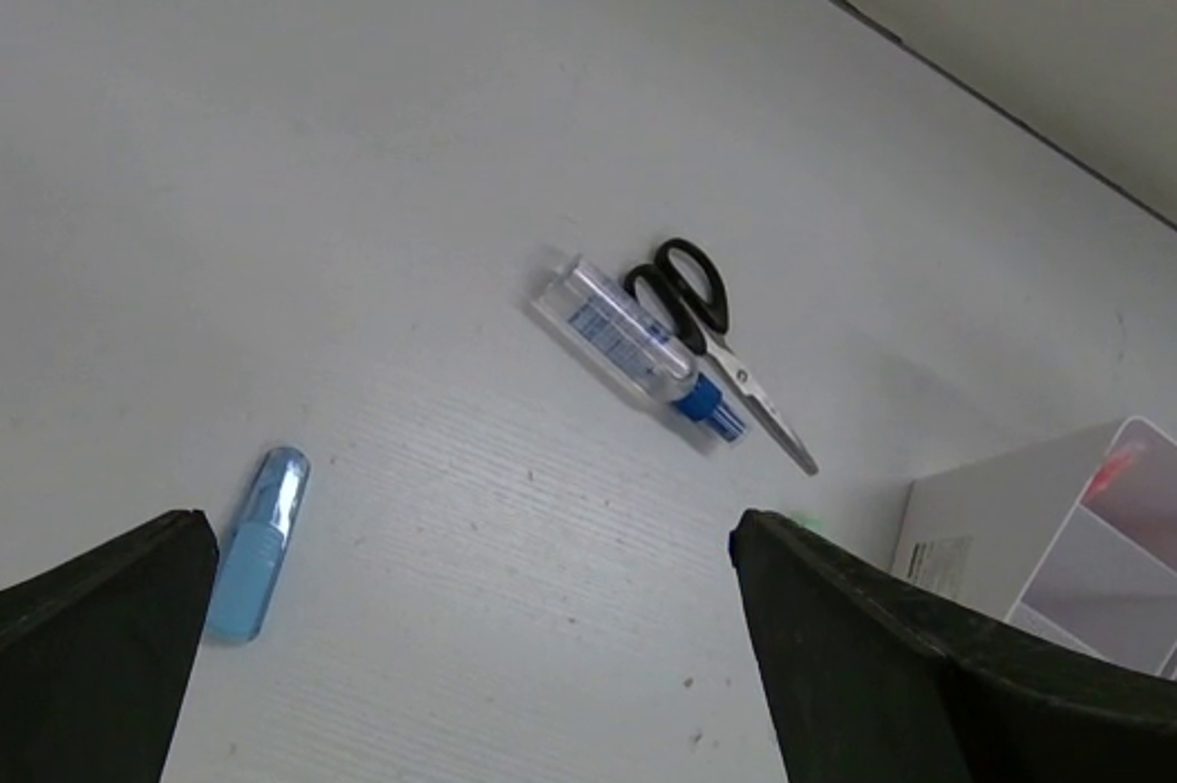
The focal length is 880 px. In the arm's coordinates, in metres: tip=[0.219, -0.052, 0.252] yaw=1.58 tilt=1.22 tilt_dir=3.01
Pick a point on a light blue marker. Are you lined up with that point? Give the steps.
Light blue marker: at (245, 582)
Spot straight below the gripper: (282, 635)
Offset right in the picture ≈ -0.019 m
Offset up in the picture ≈ 0.019 m
Picture right, in the arm's axes = (cos(yaw), sin(yaw)) = (cos(1.58), sin(1.58)) = (-0.009, 1.000)
Picture up, in the arm's axes = (-sin(yaw), cos(yaw)) = (-1.000, -0.009)
Move = offset right × picture right + offset up × picture up = -0.019 × (-0.009, 1.000) + 0.019 × (-1.000, -0.009) = (-0.019, -0.019) m
Goal = tip + move = (0.219, -0.052) + (-0.019, -0.019) = (0.200, -0.071) m
Distance to move = √((-0.019)² + (-0.019)²) = 0.027 m
Lined up (within 0.02 m)? 0.027 ≥ 0.02, so no
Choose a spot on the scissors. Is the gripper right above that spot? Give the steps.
Scissors: at (697, 314)
Spot straight below the gripper: (282, 635)
Offset right in the picture ≈ 0.214 m
Offset up in the picture ≈ 0.181 m
Picture right, in the arm's axes = (cos(yaw), sin(yaw)) = (cos(1.58), sin(1.58)) = (-0.009, 1.000)
Picture up, in the arm's axes = (-sin(yaw), cos(yaw)) = (-1.000, -0.009)
Move = offset right × picture right + offset up × picture up = 0.214 × (-0.009, 1.000) + 0.181 × (-1.000, -0.009) = (-0.183, 0.212) m
Goal = tip + move = (0.219, -0.052) + (-0.183, 0.212) = (0.036, 0.160) m
Distance to move = √((-0.183)² + 0.212²) = 0.280 m
Lined up (within 0.02 m)? 0.280 ≥ 0.02, so no
